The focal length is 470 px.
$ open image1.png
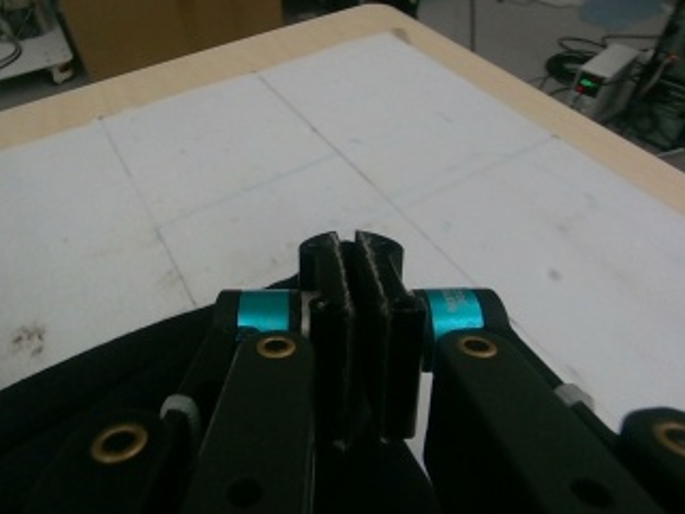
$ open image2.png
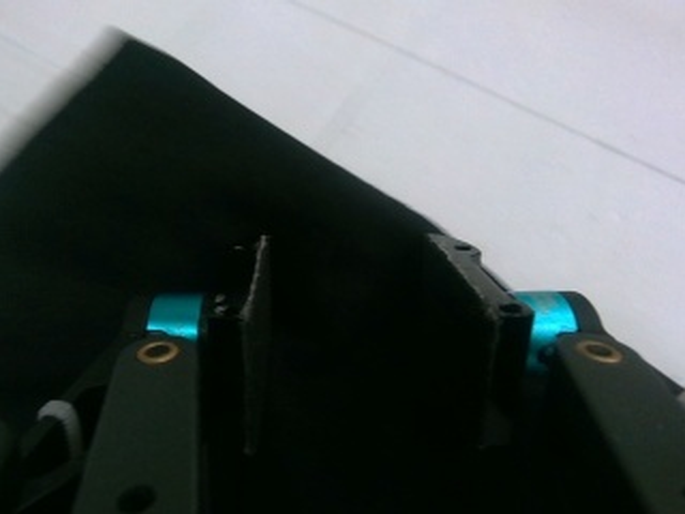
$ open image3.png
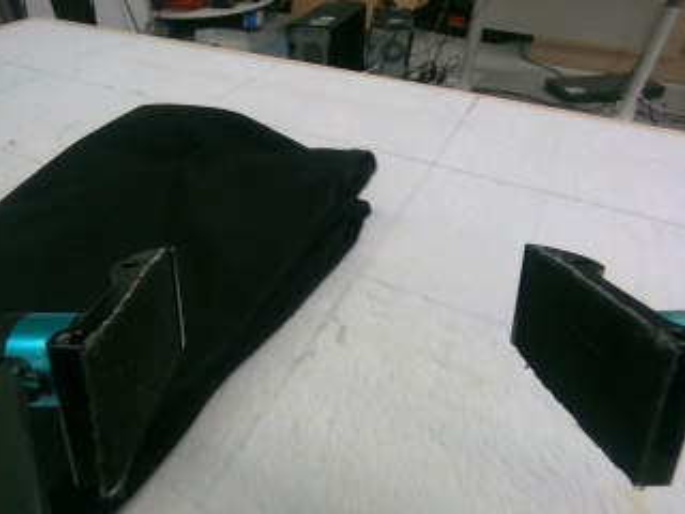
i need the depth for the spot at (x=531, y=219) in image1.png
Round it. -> 27 centimeters, roughly.
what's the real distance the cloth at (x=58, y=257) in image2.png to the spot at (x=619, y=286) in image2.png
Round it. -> It comes to 16 centimeters.
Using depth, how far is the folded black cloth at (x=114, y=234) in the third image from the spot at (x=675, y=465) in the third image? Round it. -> I'd say 24 centimeters.
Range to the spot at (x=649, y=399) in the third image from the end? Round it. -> Close to 21 centimeters.
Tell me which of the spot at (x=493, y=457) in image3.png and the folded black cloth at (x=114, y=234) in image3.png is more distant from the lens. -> The folded black cloth at (x=114, y=234) in image3.png.
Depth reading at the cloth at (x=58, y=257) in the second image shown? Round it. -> Roughly 11 centimeters from the viewpoint.
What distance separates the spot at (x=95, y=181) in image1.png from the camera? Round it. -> I'd say 29 centimeters.
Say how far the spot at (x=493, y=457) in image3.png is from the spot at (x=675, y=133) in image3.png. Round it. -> ~33 centimeters
